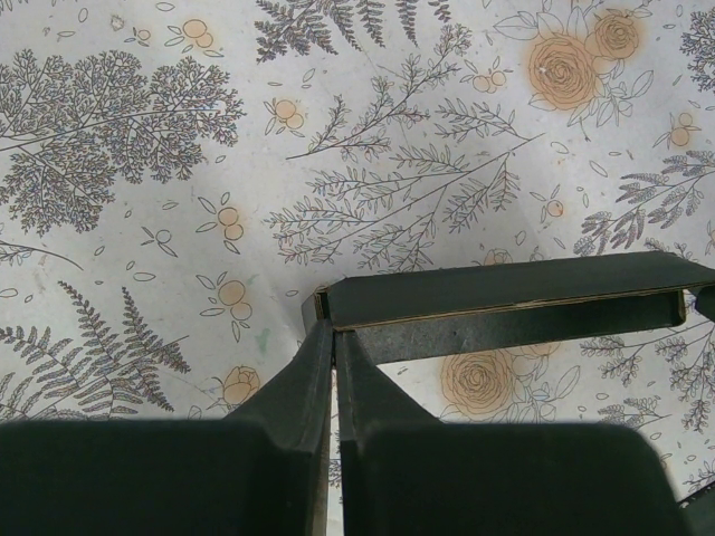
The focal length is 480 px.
How far does the camera sit from the spot at (191, 485)? Report lengths in metres. A rough figure will do.
That's 0.03 m.
How far off is the spot at (699, 455) from whoever took this picture? Report lengths in metres. A rough figure will do.
Roughly 0.26 m from the viewpoint.
Please determine how far apart the spot at (191, 485) and the spot at (699, 455) are. Report lengths in metres. A rough figure will do.
Approximately 0.31 m.
Quick one: depth of the spot at (313, 365)? Report lengths in metres. A rough figure will do.
Close to 0.11 m.
